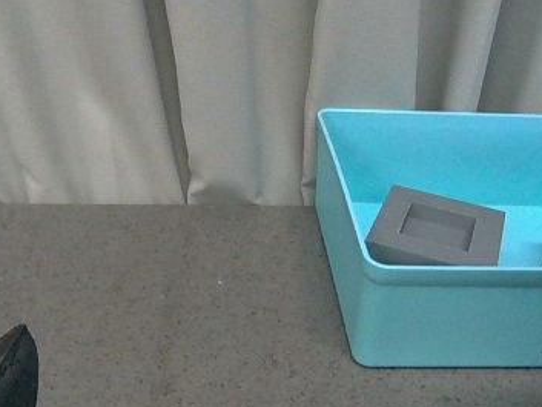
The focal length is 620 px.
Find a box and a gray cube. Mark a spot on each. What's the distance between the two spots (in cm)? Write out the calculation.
Box: pixel (459, 329), depth ~ 41.9 cm
Gray cube: pixel (421, 226), depth ~ 47.5 cm
Offset across the image ~ 7.1 cm
Depth offset = 47.5 - 41.9 = 5.6 cm
Straight-line distance = sqrt(offset across the image**2 + depth offset**2) = sqrt(7.1**2 + 5.6**2) = 9.0 cm
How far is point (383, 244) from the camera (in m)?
0.430
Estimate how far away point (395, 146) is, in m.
0.599
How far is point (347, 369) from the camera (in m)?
0.449
